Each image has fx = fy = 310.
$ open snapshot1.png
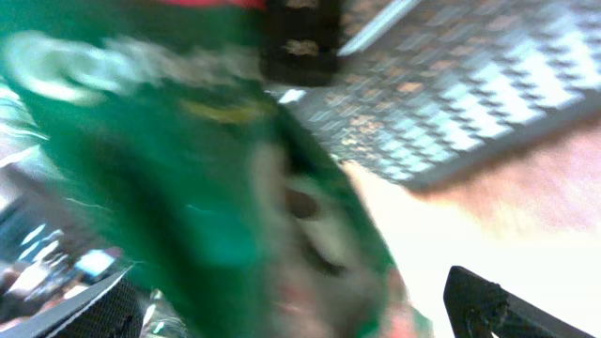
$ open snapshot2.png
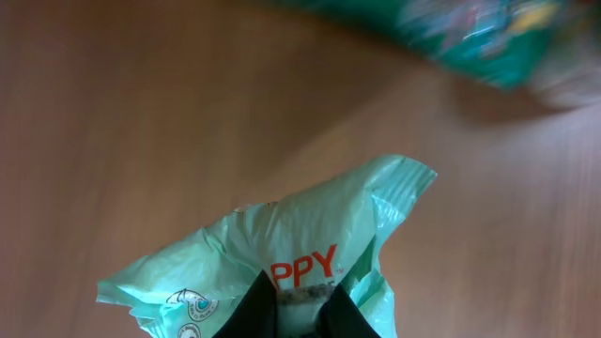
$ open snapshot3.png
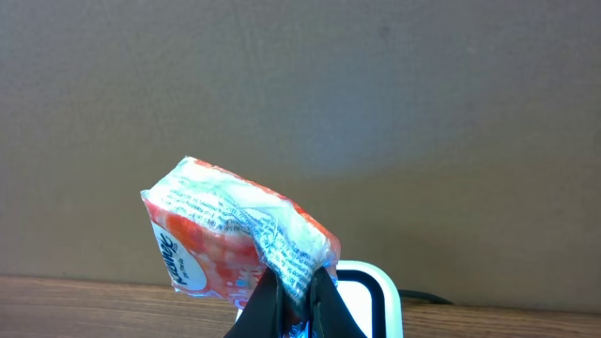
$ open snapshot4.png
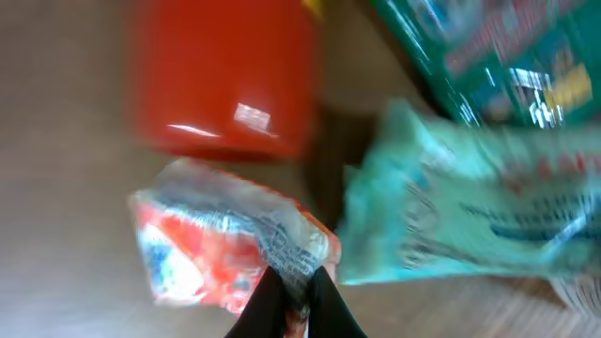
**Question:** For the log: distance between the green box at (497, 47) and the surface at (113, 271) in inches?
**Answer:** 7.6 inches

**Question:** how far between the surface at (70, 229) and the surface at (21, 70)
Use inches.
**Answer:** 2.9 inches

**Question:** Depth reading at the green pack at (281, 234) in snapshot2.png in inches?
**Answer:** 3.4 inches

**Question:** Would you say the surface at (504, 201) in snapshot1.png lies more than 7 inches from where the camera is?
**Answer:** yep

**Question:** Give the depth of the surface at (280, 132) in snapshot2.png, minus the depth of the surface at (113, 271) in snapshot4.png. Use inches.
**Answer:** 4.8 inches

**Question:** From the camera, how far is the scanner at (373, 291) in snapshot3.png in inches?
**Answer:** 6.5 inches

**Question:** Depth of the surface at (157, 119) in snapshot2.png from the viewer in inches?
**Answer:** 10.5 inches

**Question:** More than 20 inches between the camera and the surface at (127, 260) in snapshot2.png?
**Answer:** nope

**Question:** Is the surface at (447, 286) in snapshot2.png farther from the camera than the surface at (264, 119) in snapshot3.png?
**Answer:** yep

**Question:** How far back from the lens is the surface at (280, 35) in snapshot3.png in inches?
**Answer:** 6.6 inches

